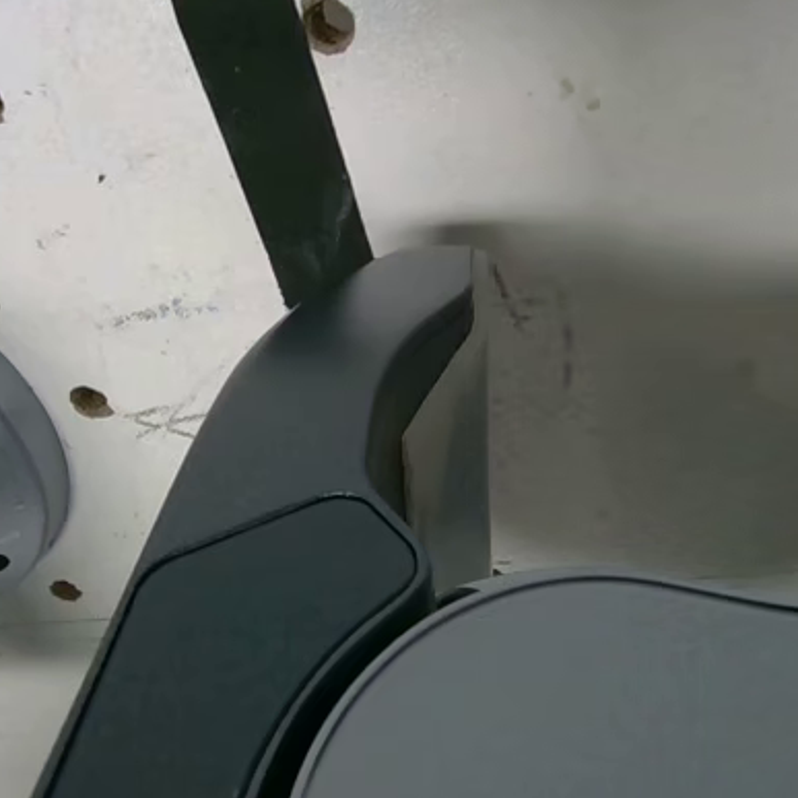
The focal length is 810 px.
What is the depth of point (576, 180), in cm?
13.8
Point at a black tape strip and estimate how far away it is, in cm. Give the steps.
Location: (269, 130)
Edges: (228, 148), (331, 117)
Size in the image = sqrt((331 - 228)^2 + (148 - 117)^2) = 108 px
Physical size ≈ 1.9 cm
Depth = focal length * physical size / size in the image = 810 * 1.9 / 108 = 14.2 cm
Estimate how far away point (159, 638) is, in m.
0.066
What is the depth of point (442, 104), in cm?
13.3
